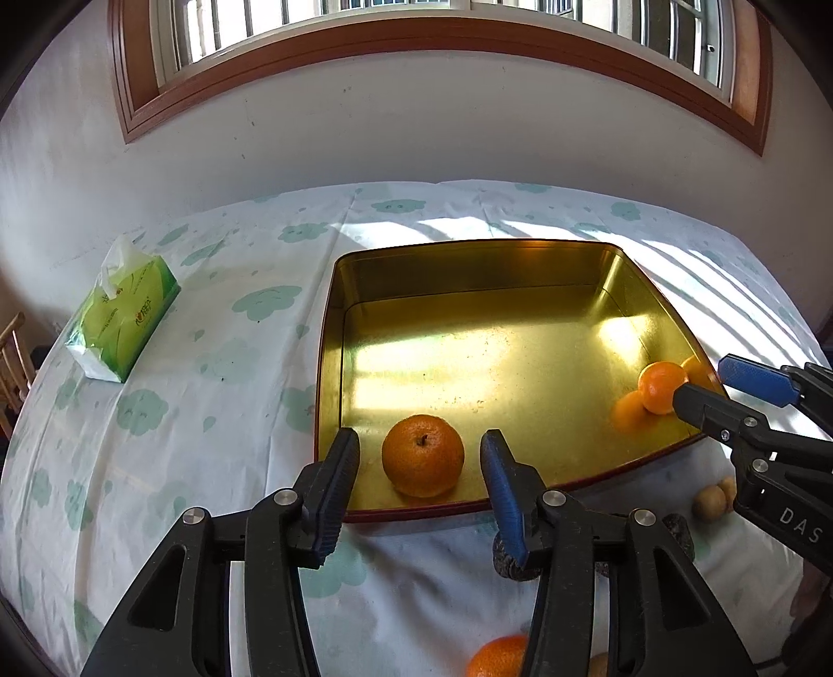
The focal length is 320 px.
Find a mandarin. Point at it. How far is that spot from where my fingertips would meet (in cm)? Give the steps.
Where the fingertips would meet: pixel (417, 436), depth ≈ 13.1 cm
Mandarin: pixel (423, 456), depth ≈ 13.8 cm
Forward = object depth − fingertip depth = 13.8 − 13.1 = 0.7 cm
Right of the fingertips ≈ 0.3 cm
Down from the fingertips ≈ 1.2 cm
Total distance = √(forward² + right² + down²) = √(0.7² + 0.3² + 1.2²) = 1.4 cm
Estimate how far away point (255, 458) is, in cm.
17.0
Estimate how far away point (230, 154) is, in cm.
47.4
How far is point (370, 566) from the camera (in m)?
0.132
